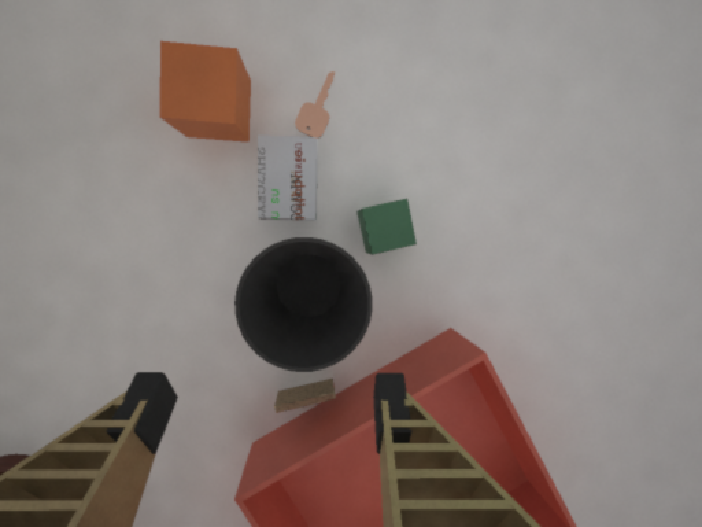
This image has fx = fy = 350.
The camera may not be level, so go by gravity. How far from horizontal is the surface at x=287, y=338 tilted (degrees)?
81 deg.

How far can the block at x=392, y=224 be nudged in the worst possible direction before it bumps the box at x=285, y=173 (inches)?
1.5 inches.

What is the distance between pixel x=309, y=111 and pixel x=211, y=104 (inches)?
3.4 inches.

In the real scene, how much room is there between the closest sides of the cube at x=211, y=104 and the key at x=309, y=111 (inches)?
1.6 inches.

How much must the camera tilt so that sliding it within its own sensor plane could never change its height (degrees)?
7 deg.

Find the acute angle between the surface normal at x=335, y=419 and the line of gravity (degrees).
90 deg.

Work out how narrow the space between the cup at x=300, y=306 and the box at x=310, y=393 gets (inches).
2.2 inches.

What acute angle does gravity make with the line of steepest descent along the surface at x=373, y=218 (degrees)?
89 deg.

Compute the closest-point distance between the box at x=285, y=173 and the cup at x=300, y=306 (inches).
1.0 inches.

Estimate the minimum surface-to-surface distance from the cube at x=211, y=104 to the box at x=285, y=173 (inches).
0.4 inches.

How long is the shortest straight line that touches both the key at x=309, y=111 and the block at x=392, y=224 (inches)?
2.9 inches.

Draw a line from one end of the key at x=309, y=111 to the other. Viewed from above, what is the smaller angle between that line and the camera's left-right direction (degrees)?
65 deg.

